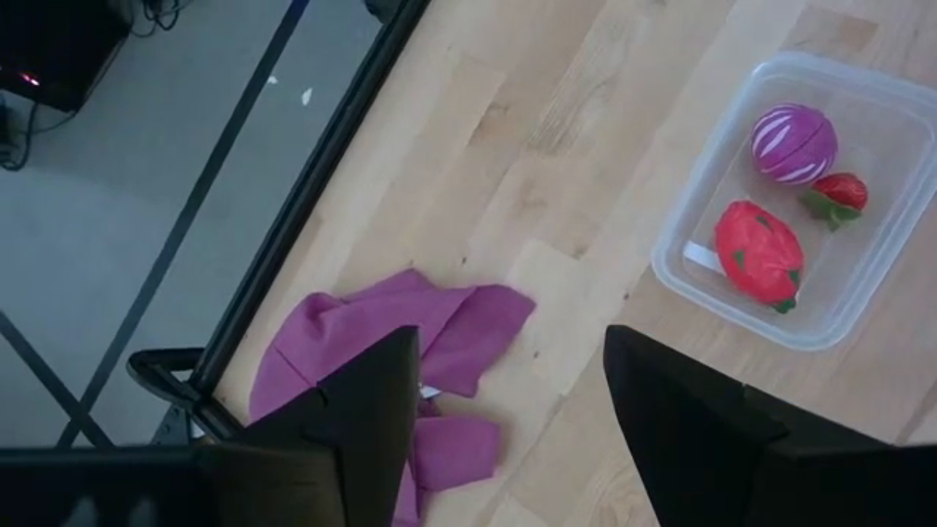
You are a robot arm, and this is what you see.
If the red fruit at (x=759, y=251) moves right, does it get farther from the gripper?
yes

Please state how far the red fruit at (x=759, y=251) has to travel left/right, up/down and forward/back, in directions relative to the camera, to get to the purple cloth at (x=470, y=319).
left: 18.4 centimetres, down: 5.3 centimetres, forward: 8.9 centimetres

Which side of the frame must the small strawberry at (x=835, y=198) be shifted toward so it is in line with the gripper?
left

